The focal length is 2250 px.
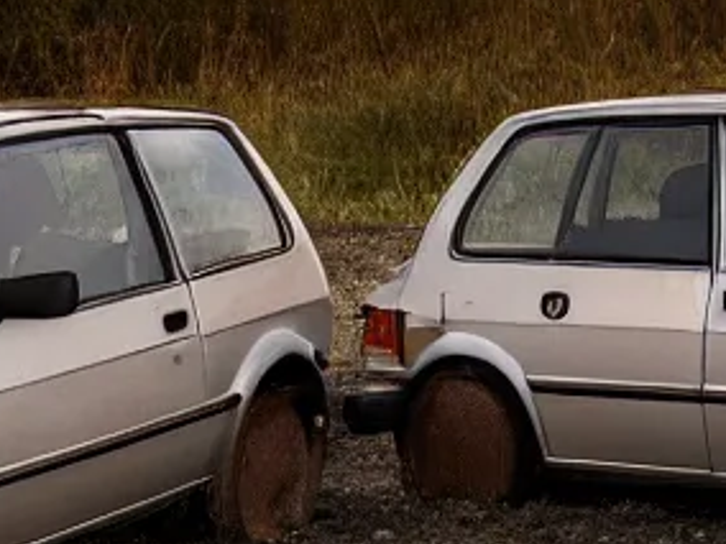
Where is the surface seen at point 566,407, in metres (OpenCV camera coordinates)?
(0.67, 0.45, 7.81)

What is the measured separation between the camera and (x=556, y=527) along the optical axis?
783 cm

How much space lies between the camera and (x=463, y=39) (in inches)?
947

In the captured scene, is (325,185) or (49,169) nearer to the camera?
(49,169)

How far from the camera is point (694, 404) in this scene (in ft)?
24.9

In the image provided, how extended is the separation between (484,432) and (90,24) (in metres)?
21.1

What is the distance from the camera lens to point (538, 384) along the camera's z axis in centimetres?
783

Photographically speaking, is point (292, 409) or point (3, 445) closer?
point (3, 445)

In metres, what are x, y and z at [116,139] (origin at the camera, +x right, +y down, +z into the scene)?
(-0.77, -0.42, 7.06)

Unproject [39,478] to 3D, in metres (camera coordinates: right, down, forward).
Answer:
(-0.88, 0.57, 6.17)

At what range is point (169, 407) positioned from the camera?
6.87 metres

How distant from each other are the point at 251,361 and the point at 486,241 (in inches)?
45.3

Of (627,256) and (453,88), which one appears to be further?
(453,88)

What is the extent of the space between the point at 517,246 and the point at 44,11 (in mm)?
20131

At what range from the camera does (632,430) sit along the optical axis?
7.71 meters

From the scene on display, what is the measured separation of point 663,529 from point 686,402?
53cm

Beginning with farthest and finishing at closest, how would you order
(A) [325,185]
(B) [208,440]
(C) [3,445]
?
(A) [325,185] > (B) [208,440] > (C) [3,445]

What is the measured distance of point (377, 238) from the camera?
1644 cm

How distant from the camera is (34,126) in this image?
6.65m

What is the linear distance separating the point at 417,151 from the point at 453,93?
98cm

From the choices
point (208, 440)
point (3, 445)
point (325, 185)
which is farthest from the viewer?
point (325, 185)

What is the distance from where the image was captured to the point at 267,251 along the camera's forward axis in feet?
25.1

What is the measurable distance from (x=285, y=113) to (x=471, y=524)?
14004 millimetres
